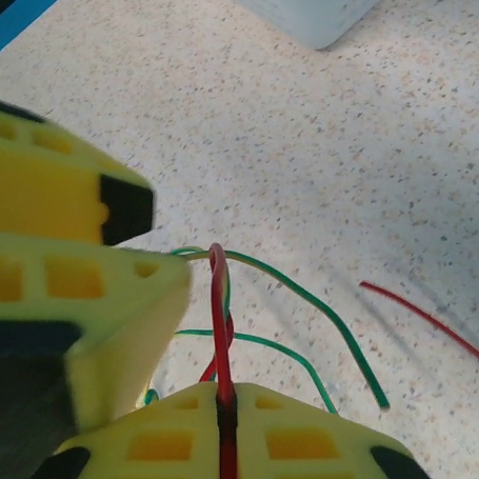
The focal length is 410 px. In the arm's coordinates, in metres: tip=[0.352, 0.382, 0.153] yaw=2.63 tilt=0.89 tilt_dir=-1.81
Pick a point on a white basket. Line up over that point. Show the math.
White basket: at (317, 19)
Going straight down, the gripper lands at: (311, 411)
Offset right in the image ≈ 0.030 m
Offset up in the image ≈ 0.216 m
Image right, in the arm's axes = (cos(yaw), sin(yaw)) = (cos(2.63), sin(2.63)) = (-0.872, 0.490)
Image up, in the arm's axes = (-sin(yaw), cos(yaw)) = (-0.490, -0.872)
Move = offset right · image right + offset up · image up = 0.030 · (-0.872, 0.490) + 0.216 · (-0.490, -0.872) = (-0.132, -0.174) m
Target = tip + move = (0.352, 0.382) + (-0.132, -0.174) = (0.220, 0.208) m
Distance to move = √((-0.132)² + (-0.174)²) = 0.218 m
Lined up to begin with (within 0.02 m)? 0.218 ≥ 0.02, so no
